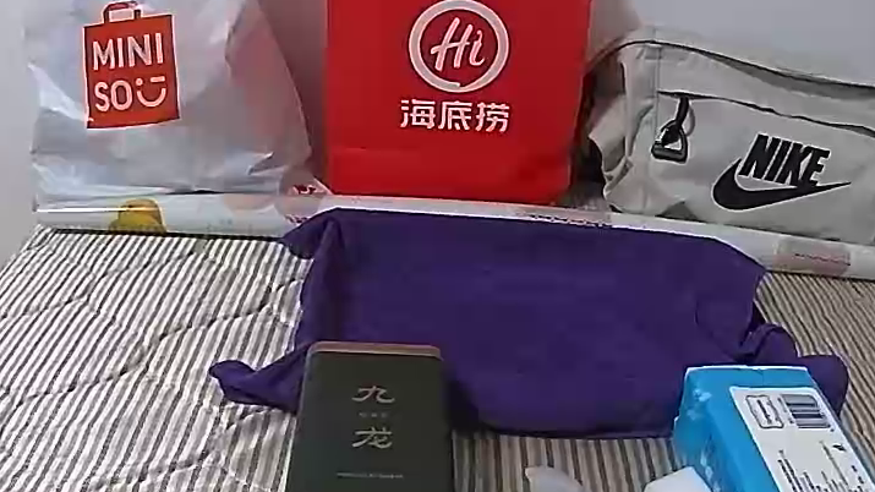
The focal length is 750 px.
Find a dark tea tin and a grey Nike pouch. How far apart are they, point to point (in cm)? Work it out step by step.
Dark tea tin: at (371, 454), depth ≈ 35.1 cm
Grey Nike pouch: at (766, 148), depth ≈ 64.1 cm
Gap in the image plane ≈ 40.3 cm
Depth gap = 64.1 - 35.1 = 29.0 cm
Total distance = sqrt(gap in the image plane^2 + depth gap^2) = sqrt(40.3^2 + 29.0^2) = 49.6 cm
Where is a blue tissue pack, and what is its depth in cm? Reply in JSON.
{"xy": [797, 473], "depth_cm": 36.4}
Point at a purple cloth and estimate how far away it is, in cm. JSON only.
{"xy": [534, 326], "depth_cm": 55.2}
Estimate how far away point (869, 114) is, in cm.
64.8
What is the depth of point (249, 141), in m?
0.617
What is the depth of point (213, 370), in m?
0.453
